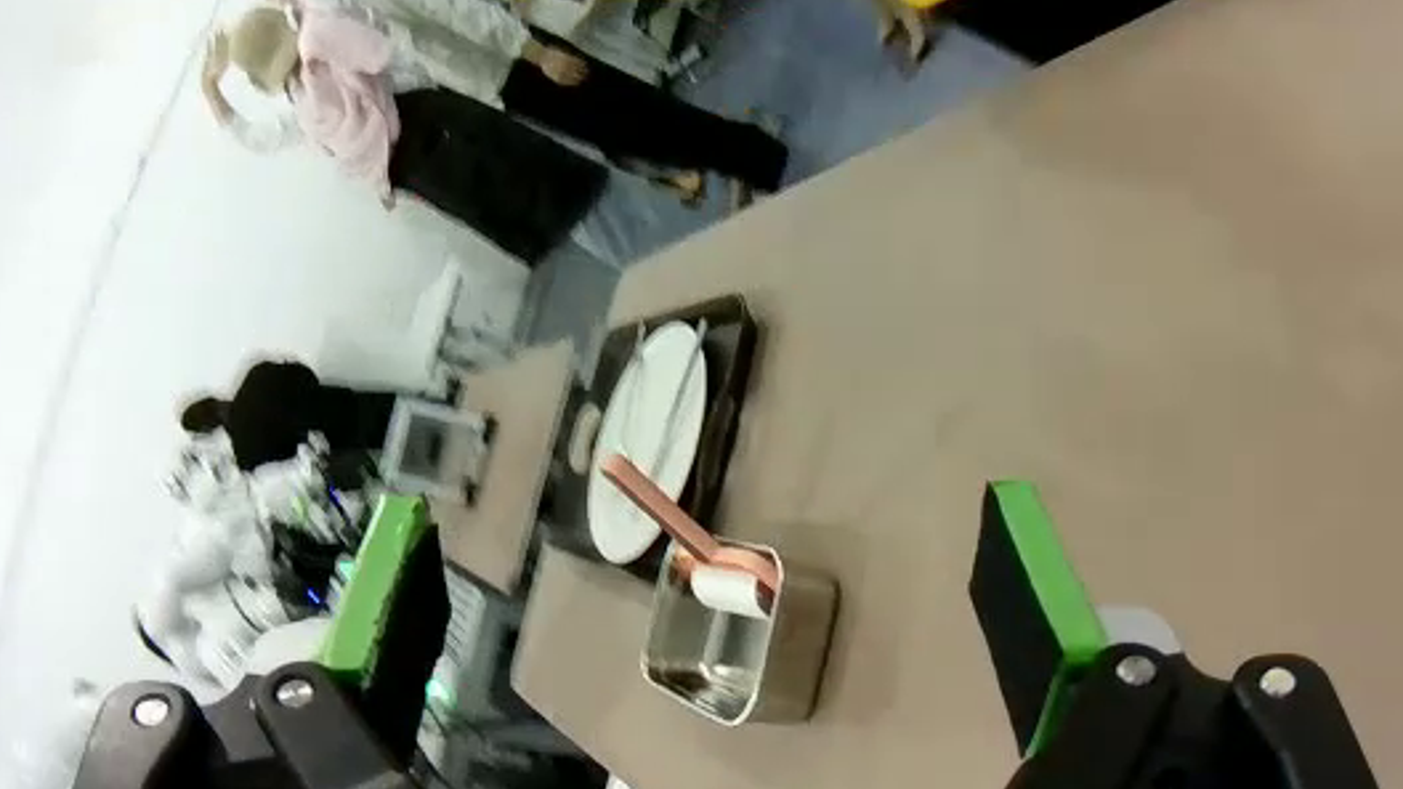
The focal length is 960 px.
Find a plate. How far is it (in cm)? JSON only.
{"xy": [654, 413], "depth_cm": 99.5}
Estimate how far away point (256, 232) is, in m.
4.11
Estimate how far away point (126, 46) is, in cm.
375.8
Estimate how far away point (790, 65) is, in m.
3.27
